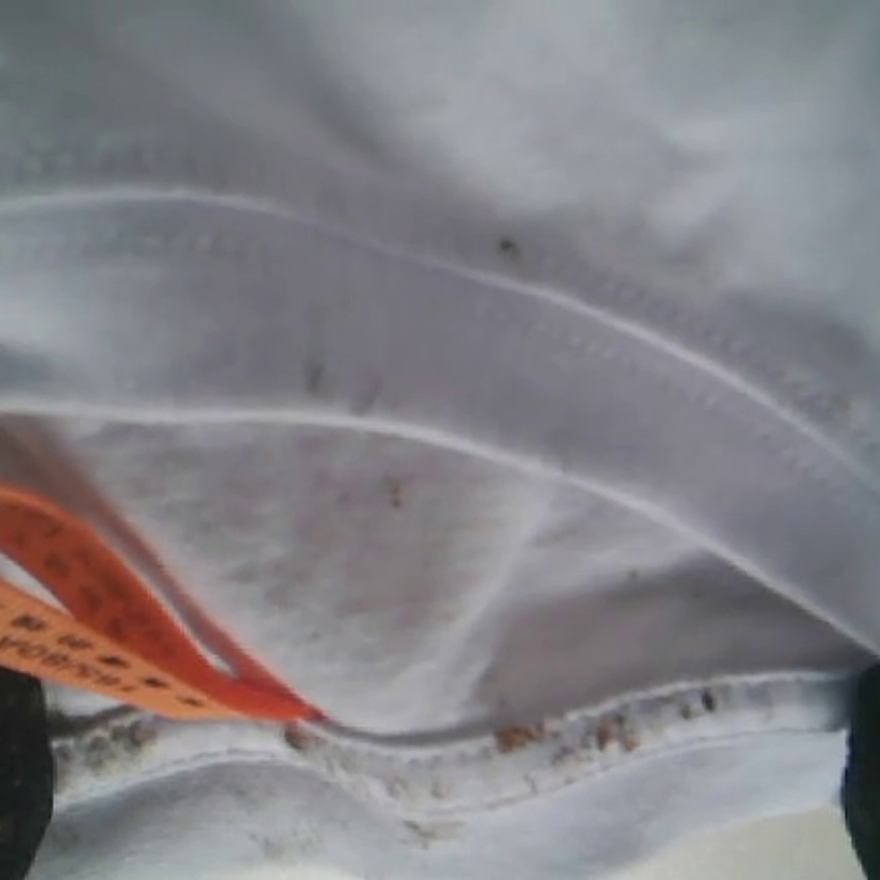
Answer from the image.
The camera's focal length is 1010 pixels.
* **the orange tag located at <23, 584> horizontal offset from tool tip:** left: 4 cm
